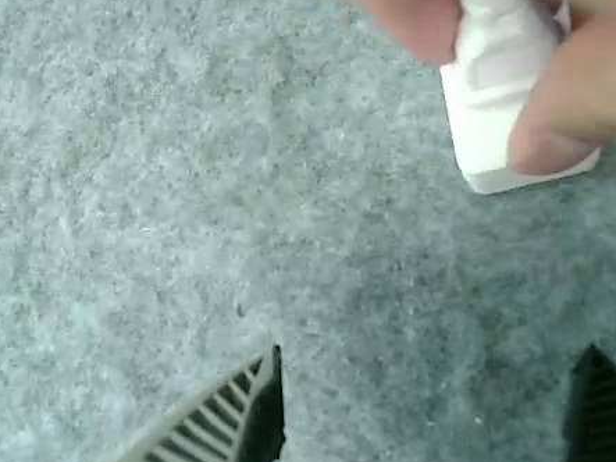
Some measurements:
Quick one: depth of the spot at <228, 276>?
15.7 cm
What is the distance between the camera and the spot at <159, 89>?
17.7 cm
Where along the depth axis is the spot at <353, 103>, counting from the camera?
15.2 cm
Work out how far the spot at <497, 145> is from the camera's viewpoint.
12.3 cm
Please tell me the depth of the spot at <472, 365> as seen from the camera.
13.1 cm
